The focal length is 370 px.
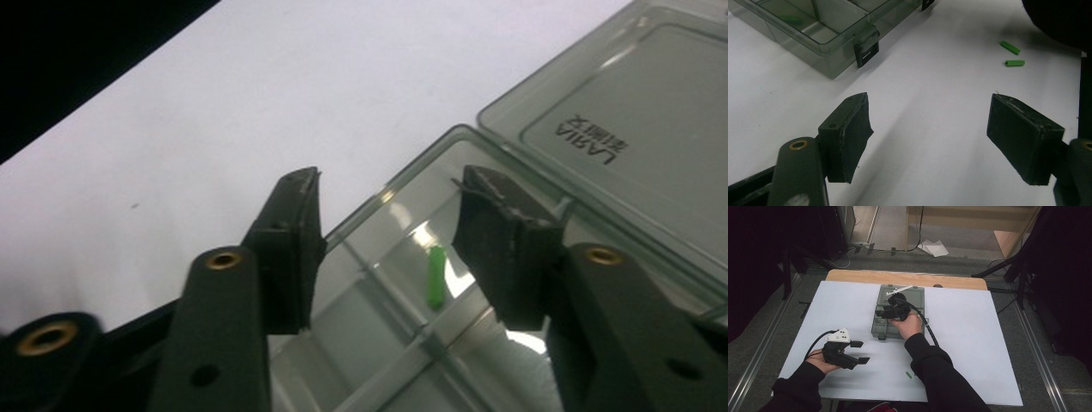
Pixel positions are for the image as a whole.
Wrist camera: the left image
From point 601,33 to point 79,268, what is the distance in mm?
327

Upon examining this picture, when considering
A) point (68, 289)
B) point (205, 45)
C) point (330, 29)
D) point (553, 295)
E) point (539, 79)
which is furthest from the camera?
point (205, 45)

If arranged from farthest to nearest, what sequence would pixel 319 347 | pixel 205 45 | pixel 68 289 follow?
1. pixel 205 45
2. pixel 68 289
3. pixel 319 347

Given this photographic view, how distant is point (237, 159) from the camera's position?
0.230 metres

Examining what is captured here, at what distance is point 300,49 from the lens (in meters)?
0.264

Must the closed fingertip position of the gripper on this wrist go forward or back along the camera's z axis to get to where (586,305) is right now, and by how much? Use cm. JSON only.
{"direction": "back", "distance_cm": 5.0}

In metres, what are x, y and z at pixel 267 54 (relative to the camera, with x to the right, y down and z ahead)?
(-0.070, -0.112, 0.273)

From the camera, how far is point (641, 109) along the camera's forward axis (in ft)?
0.554

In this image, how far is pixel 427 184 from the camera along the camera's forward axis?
0.184 m

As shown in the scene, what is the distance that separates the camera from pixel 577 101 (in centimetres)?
18.0

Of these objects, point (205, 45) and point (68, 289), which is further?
point (205, 45)

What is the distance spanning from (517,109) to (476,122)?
0.070ft

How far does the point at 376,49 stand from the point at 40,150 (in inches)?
11.16

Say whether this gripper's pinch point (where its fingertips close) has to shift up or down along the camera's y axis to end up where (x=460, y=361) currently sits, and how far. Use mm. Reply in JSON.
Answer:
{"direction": "down", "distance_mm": 51}

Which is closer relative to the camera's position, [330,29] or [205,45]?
[330,29]

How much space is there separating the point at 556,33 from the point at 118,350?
237mm

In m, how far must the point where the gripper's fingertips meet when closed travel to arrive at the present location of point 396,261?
0.060

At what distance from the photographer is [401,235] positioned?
0.175 meters

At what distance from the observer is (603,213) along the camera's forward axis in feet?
0.494

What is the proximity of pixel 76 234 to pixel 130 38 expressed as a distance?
23.5cm

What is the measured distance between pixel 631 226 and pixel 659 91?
0.071 m

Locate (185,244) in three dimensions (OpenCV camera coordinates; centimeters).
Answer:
(-10.0, 2.1, 21.1)

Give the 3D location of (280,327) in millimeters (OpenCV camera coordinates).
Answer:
(-18, 26, 81)

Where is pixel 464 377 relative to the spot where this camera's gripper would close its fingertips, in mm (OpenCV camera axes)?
(29, 56, 27)

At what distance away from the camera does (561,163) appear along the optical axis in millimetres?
168

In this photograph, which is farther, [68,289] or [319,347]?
[68,289]

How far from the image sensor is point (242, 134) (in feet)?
0.785
